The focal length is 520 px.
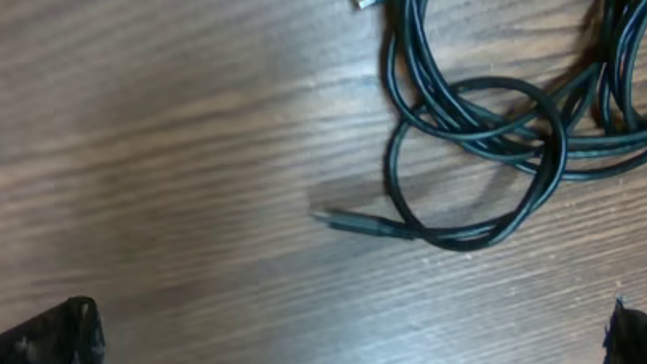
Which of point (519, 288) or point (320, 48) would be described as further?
point (519, 288)

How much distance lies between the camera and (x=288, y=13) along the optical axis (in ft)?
0.693

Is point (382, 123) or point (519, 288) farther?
point (519, 288)

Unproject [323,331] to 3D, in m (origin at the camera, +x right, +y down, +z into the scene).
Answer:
(0.001, 0.067, 0.241)

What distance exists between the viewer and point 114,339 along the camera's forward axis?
23.6cm

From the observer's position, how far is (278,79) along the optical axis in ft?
0.710

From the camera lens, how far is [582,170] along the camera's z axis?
23.3cm

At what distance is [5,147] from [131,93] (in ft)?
0.178

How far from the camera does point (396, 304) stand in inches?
9.48

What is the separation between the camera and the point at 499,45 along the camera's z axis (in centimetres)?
21.9

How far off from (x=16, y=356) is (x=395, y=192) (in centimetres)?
16.3

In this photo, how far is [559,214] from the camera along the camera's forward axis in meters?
0.237

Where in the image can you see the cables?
[551, 138]

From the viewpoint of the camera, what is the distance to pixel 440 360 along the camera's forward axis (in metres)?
0.248

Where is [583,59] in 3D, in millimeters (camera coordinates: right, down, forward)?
(118, -55, 223)

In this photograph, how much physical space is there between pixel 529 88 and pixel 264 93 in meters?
0.109

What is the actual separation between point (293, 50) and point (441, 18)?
0.065m
